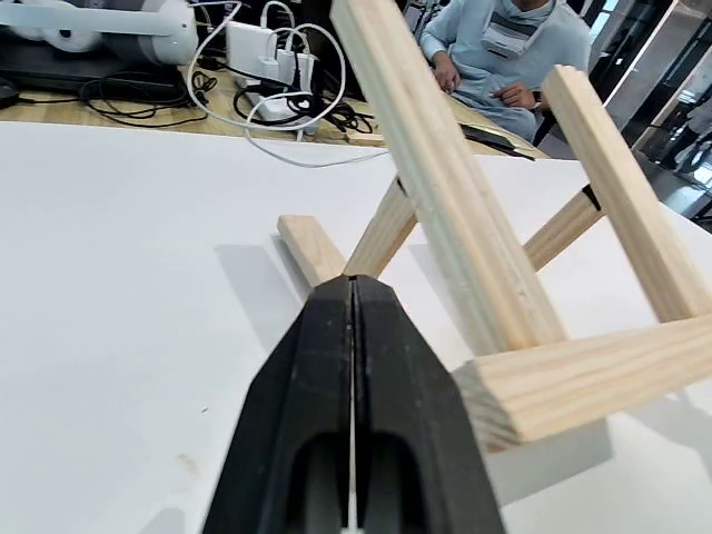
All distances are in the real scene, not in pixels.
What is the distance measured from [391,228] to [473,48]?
1446 mm

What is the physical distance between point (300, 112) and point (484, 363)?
53.9 centimetres

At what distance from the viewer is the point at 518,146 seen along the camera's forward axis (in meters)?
0.892

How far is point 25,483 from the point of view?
0.160m

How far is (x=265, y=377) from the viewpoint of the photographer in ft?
0.207

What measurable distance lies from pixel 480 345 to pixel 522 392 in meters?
0.026

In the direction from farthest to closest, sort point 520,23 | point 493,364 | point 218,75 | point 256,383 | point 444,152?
point 520,23
point 218,75
point 444,152
point 493,364
point 256,383

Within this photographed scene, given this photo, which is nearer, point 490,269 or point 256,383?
point 256,383

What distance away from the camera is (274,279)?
303 mm

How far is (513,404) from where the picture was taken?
0.093 meters

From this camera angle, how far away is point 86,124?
403mm

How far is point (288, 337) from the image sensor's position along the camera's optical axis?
0.070 meters

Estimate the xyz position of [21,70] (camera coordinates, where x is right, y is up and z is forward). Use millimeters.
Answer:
(-426, 264, 417)

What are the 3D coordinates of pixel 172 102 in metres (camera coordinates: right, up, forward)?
(-0.268, 0.257, 0.501)

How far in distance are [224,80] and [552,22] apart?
46.51 inches

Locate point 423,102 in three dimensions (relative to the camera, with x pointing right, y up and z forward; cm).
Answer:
(3.0, 7.5, 14.7)

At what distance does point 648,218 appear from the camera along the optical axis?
199 millimetres

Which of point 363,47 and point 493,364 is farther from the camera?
point 363,47

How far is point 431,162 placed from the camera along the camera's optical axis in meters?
0.136

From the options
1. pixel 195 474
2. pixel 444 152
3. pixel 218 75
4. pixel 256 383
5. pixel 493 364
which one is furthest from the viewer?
pixel 218 75

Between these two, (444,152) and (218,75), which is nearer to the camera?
(444,152)

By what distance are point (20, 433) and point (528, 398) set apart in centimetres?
24.2
